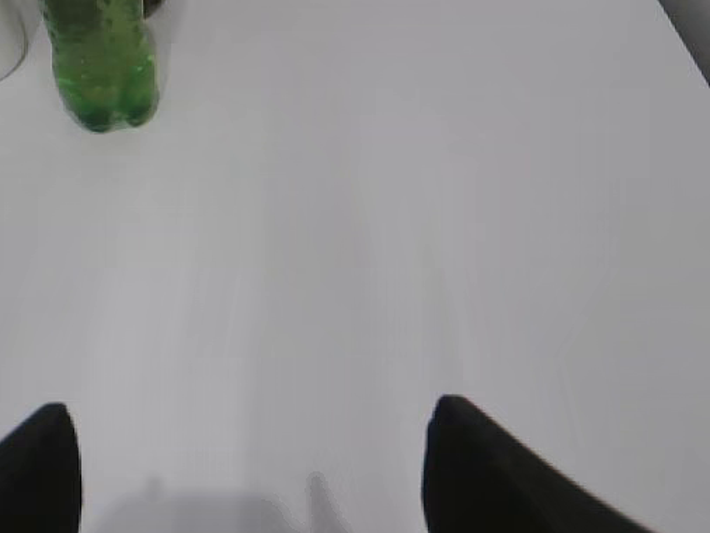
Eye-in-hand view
In the wrist image, what vertical offset does the green bottle @ (103,48) have from the end effector's pointing axis, in inches? Just the number. Positive means down.
Answer:
-1.9
Does the end effector need a leftward or rightward shift to align with the green bottle @ (103,48)?
Answer:
left
How far forward along the gripper's axis does the green bottle @ (103,48) sit relative to the gripper's fingertips, in inches? Just the number.
Answer:
11.4
